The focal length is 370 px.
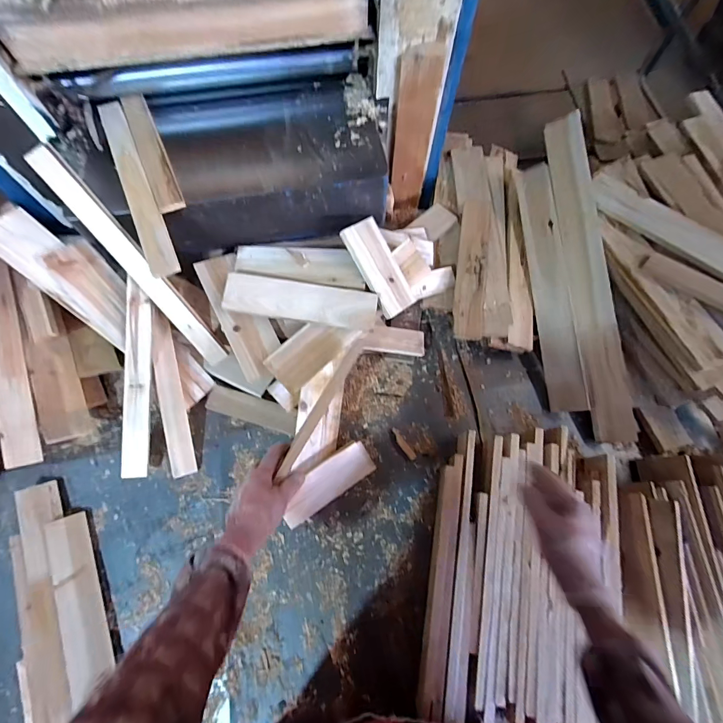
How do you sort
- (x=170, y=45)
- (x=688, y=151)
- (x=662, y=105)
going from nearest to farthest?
(x=170, y=45) < (x=688, y=151) < (x=662, y=105)

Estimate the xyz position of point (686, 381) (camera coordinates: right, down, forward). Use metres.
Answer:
(0.572, 0.036, 0.648)

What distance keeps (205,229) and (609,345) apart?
0.768 m

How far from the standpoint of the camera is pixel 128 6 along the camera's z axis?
49.9 centimetres

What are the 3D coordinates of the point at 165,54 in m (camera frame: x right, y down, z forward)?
(-0.298, -0.468, 0.560)

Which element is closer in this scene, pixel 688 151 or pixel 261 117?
pixel 261 117

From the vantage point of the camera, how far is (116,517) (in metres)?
0.667

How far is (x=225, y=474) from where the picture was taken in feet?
2.273

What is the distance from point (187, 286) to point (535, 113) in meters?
1.769

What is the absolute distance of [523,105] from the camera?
5.630 feet

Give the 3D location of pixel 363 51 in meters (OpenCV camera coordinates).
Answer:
(0.003, -0.518, 0.614)

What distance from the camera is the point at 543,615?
1.826 feet

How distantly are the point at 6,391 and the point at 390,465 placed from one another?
0.696m

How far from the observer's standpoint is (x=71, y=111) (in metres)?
0.655

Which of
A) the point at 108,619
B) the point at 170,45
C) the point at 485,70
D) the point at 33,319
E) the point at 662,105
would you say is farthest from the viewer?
the point at 485,70

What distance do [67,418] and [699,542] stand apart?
109.2 cm

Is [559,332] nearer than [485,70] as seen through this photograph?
Yes

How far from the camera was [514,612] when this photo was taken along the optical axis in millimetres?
561

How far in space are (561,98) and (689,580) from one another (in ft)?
6.118

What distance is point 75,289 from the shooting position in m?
0.617

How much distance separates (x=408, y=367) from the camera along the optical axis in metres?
0.776

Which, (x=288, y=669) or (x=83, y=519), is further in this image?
(x=83, y=519)

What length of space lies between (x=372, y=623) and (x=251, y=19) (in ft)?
3.156
